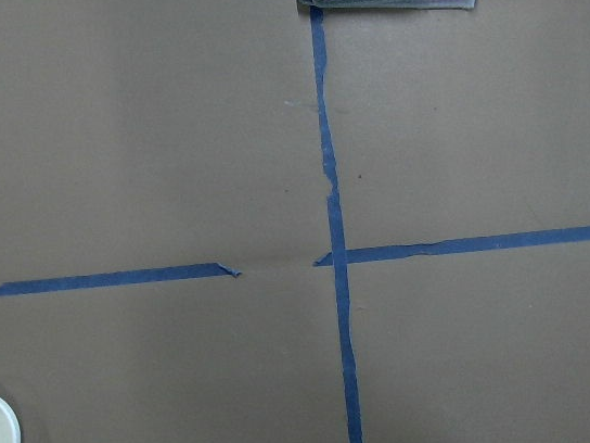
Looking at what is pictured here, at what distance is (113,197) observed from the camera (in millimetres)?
383

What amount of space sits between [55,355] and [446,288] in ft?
0.961

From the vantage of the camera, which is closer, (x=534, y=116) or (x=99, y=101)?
(x=534, y=116)

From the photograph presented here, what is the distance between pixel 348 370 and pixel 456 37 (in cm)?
25.5

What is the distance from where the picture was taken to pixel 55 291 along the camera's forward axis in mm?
383

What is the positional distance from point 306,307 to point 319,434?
0.090 metres

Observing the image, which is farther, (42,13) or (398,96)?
(42,13)

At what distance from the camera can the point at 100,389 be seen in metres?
0.376

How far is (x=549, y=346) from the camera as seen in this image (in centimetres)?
34.9

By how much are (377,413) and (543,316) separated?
5.30 inches

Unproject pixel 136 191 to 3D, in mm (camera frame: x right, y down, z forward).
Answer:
(-120, -23, 381)

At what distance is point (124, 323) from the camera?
0.377m

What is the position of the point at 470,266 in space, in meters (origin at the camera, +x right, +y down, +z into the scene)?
(0.125, 0.032, 0.356)

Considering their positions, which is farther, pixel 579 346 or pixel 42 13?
pixel 42 13

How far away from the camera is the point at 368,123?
368mm

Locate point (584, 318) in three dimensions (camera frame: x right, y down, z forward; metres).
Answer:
(0.201, 0.068, 0.348)

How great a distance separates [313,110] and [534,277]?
0.198m

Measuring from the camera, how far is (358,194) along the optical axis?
1.200 ft

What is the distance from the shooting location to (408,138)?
364mm

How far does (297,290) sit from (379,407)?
100 millimetres

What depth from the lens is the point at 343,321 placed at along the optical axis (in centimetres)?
36.3
